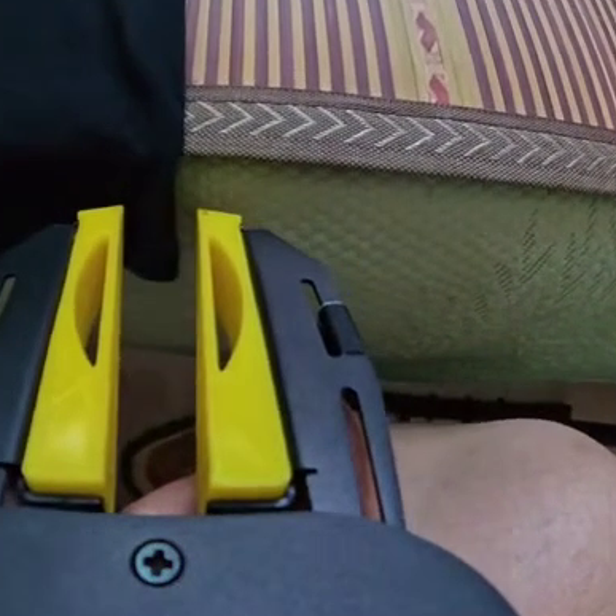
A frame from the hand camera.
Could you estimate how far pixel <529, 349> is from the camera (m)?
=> Roughly 0.385m from the viewpoint.
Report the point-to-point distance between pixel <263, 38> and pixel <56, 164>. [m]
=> My estimate is 0.171m.
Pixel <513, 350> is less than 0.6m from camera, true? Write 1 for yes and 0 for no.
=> 1
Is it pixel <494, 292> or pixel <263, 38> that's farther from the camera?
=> Farther: pixel <494, 292>
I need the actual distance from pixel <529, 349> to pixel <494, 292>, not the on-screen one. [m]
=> Approximately 0.084m.
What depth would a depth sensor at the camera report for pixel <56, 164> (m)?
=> 0.255m from the camera.
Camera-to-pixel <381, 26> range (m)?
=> Close to 0.288m.
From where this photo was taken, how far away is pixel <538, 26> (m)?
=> The camera is 0.308m from pixel <538, 26>.
